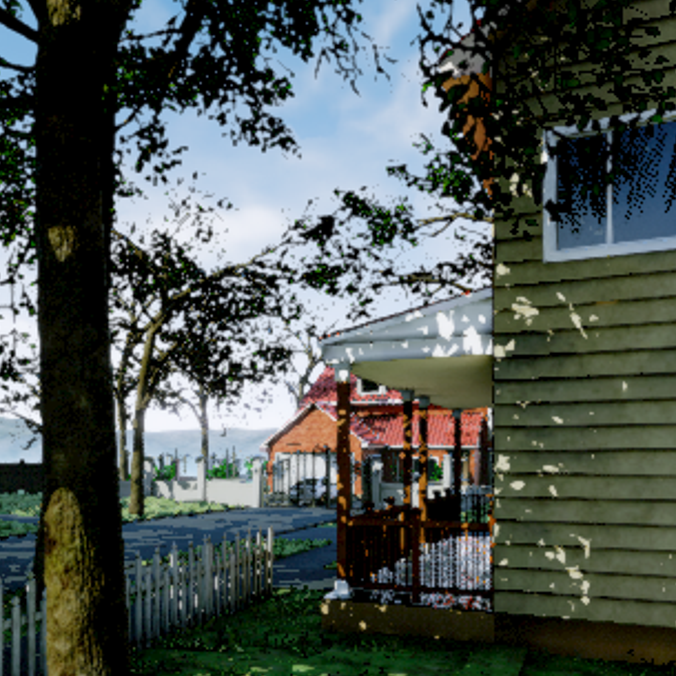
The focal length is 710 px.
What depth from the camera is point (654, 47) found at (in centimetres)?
796

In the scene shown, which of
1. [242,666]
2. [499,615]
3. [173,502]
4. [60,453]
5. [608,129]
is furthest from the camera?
[173,502]

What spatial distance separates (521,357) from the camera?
782cm

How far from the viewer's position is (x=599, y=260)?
7.74m

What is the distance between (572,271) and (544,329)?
64 centimetres

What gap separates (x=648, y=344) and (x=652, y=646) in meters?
3.00

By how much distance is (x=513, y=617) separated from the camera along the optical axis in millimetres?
7357

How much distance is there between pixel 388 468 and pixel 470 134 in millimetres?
40176

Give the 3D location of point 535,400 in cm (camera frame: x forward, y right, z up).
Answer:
(768, 205, -72)

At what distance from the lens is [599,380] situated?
7523 mm

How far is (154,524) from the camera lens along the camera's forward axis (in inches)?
963

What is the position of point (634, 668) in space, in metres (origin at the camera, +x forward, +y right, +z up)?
(6.71, 2.88, -3.25)

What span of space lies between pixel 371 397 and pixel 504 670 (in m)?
41.2

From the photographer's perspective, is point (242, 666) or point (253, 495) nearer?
point (242, 666)

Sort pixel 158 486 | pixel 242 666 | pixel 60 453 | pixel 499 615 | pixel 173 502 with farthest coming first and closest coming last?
pixel 158 486
pixel 173 502
pixel 499 615
pixel 242 666
pixel 60 453

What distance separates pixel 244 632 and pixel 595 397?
15.4 ft

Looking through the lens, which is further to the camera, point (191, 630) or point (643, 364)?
point (191, 630)

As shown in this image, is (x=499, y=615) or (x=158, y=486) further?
(x=158, y=486)

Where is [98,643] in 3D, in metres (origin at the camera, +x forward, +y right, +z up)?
(4.03, -1.49, -1.90)

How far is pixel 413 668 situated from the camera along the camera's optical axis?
21.1ft

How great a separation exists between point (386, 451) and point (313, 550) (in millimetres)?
29090

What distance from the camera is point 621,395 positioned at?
24.3 ft

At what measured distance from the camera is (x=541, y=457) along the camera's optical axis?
755 cm
